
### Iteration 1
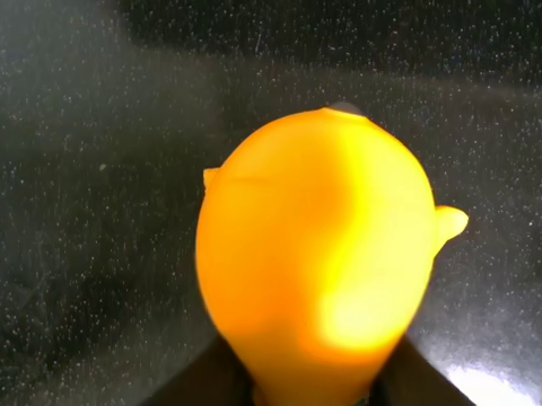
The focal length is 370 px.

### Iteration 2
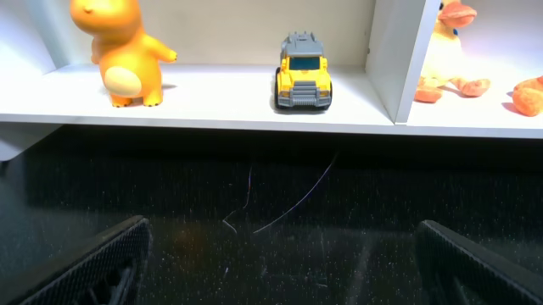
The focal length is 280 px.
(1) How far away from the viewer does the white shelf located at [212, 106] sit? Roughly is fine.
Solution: 329 millimeters
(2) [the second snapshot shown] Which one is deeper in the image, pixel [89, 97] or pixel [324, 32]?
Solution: pixel [324, 32]
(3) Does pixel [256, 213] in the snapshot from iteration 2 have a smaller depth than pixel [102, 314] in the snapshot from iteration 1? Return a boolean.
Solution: false
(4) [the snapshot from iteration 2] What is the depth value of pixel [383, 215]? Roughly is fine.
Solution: 310 millimeters
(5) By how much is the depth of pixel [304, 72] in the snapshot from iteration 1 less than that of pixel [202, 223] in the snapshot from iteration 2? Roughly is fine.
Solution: 84 millimeters
